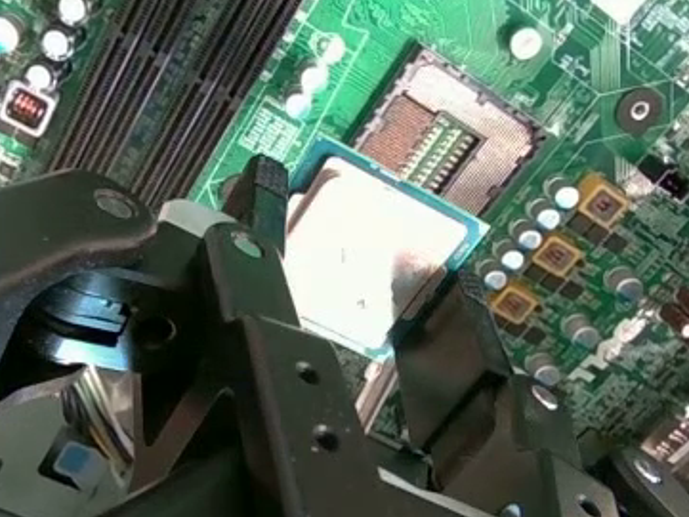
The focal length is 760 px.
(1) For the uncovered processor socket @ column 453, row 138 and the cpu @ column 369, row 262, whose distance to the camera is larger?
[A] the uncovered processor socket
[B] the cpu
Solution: [A] the uncovered processor socket
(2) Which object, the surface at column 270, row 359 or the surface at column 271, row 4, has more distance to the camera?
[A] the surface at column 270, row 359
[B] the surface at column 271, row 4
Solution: [B] the surface at column 271, row 4
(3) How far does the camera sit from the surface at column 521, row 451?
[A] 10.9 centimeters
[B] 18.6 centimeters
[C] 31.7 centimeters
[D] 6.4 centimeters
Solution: [A] 10.9 centimeters
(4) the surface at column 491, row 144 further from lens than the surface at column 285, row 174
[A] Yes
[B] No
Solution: [A] Yes
